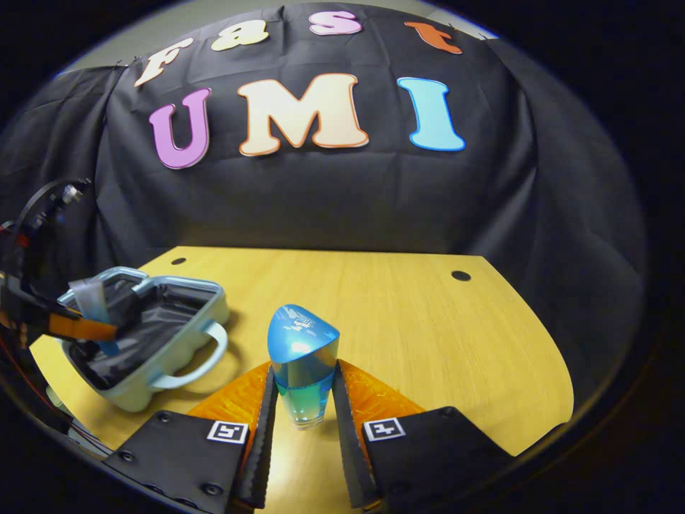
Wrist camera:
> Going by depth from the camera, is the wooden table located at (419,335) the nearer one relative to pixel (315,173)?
yep
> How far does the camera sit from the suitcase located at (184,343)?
10.3 inches
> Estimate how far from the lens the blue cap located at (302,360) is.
3.8 inches
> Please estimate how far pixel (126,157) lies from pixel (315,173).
32.2 inches
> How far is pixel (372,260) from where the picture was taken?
26.1 inches
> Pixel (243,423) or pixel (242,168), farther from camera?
pixel (242,168)
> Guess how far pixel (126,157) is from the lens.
20.5 inches
